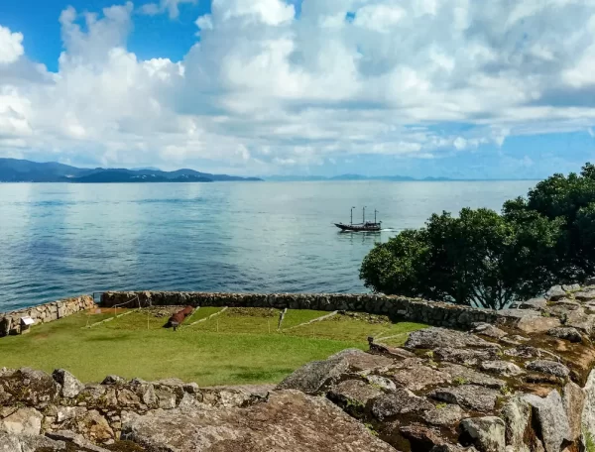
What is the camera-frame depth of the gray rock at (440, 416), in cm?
455.1
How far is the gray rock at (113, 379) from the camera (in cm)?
674.2
